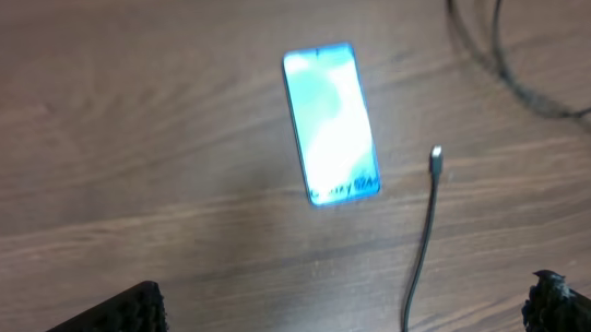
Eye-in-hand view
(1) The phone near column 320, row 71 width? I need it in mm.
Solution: About 75mm.
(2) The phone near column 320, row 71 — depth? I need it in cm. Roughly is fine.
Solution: About 36cm.
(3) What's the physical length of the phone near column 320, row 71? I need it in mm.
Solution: About 158mm.
